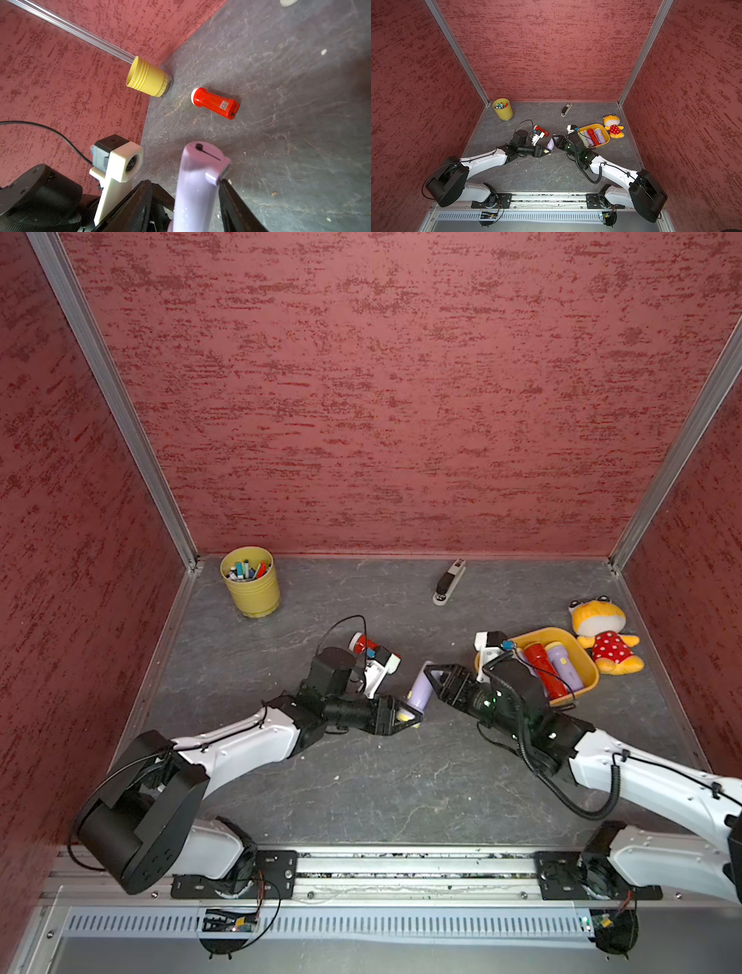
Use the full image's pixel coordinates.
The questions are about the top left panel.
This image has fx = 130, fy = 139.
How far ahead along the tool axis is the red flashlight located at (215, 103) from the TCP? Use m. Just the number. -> 0.201
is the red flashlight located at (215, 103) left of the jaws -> no
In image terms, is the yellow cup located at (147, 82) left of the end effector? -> yes
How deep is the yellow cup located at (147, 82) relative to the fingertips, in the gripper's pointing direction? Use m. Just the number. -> 0.416
